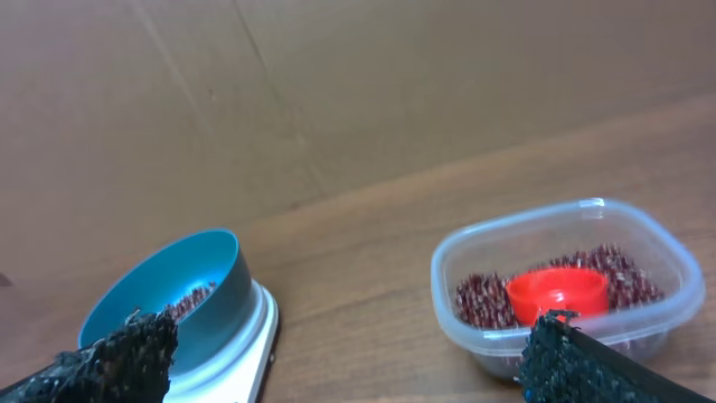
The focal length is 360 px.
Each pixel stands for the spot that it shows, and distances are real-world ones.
Operator: What's the as-the-crow-flies distance from the spot at pixel 528,225 to the spot at pixel 502,100?
Robot: 28.1 centimetres
Operator: Which one is farther, camera-wise: the spot at pixel 575,355 or the spot at pixel 177,307?
Robot: The spot at pixel 177,307
Operator: Camera distance of the spot at pixel 502,100?
Robot: 51.7 centimetres
Operator: Compute the depth of the spot at pixel 382,169 in camera coordinates.
Robot: 59.6 centimetres
Operator: If you measured straight from the spot at pixel 575,355 to the spot at pixel 294,242 with a ruler, what would you get?
Robot: 49.6 centimetres
Operator: Judging by depth only, is the spot at pixel 528,225 nearer to the viewer than the spot at pixel 330,26? Return a boolean.
Robot: True
Operator: Can you estimate how far the spot at pixel 382,169 is from the spot at pixel 330,26?
Robot: 22.7 centimetres
Operator: What's the z-distance of the spot at pixel 294,242 from the camera?
Robot: 55.1 centimetres
